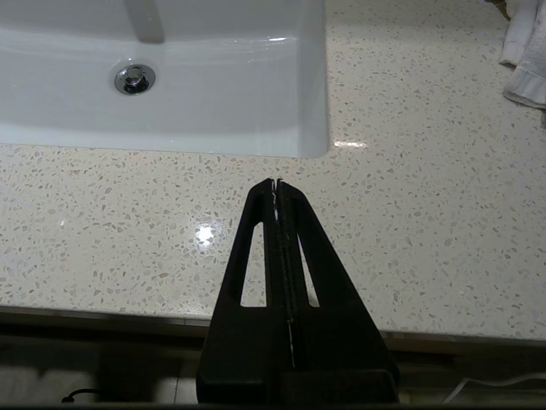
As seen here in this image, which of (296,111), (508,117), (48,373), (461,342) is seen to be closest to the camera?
(461,342)

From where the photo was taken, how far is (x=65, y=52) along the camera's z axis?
1.645 feet

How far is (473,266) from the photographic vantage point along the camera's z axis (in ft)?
0.76

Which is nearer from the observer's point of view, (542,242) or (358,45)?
(542,242)

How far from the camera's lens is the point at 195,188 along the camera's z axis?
0.25 metres

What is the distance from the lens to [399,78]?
304 millimetres

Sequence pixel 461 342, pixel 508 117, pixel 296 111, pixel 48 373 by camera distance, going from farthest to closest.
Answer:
pixel 48 373, pixel 296 111, pixel 508 117, pixel 461 342

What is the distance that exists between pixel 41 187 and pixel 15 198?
0.063 feet

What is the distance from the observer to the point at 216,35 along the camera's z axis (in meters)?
0.50

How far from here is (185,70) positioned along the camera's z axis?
1.616 ft

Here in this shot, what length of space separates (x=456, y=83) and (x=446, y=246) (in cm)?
14.6

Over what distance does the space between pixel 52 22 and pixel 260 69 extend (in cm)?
30.3

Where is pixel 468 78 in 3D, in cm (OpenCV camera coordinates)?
(15.9, -10.3, 30.8)

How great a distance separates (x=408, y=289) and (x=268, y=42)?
40.1 centimetres

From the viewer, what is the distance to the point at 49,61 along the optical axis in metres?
0.49

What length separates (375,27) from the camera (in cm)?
33.5

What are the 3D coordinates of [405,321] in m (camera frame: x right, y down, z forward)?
(0.076, 0.067, 0.214)

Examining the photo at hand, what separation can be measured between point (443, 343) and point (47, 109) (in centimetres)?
50.6

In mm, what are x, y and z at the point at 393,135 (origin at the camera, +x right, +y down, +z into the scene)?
(88, -51, 275)

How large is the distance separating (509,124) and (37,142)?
49.4 centimetres

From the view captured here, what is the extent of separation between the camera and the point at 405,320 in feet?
0.70

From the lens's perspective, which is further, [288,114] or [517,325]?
[288,114]

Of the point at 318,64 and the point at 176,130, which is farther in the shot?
the point at 176,130
